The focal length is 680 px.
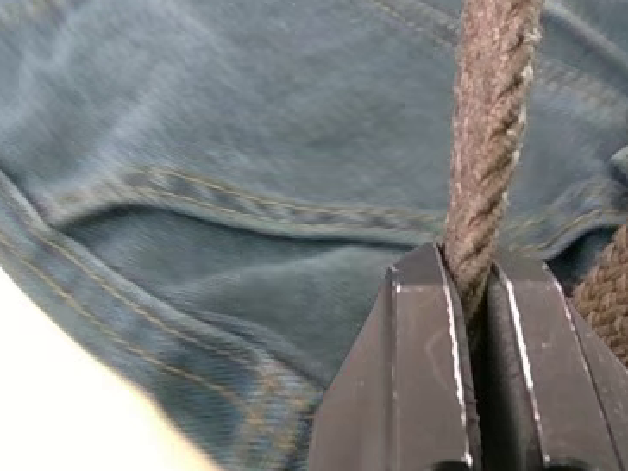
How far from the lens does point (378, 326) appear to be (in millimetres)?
72

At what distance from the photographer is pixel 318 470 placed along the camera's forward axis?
0.061 meters

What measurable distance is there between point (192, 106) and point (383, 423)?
141 millimetres

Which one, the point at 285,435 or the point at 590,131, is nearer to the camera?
the point at 285,435

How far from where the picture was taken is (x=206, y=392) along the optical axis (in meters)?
0.135

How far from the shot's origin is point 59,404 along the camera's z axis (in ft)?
0.441

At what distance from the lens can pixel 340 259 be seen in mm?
152

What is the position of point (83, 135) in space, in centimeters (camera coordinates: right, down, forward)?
(-5.8, -2.6, 18.2)

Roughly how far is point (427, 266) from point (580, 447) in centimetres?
3.0

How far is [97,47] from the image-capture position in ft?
0.693

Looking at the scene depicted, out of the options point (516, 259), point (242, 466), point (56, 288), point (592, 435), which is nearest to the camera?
point (592, 435)

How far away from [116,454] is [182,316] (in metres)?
0.029

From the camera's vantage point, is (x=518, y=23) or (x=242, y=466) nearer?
(x=518, y=23)

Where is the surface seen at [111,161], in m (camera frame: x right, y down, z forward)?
(-0.049, -0.018, 0.174)

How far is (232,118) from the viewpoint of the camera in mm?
184

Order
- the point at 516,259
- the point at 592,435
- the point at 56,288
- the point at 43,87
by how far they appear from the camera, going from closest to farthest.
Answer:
1. the point at 592,435
2. the point at 516,259
3. the point at 56,288
4. the point at 43,87

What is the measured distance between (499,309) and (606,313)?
45 mm

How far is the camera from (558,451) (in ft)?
0.190

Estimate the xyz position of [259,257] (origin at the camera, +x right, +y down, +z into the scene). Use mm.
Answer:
(-12, 5, 154)

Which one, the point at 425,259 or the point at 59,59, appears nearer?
the point at 425,259

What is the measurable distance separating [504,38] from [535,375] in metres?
0.037

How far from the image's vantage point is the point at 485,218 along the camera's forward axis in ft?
0.256
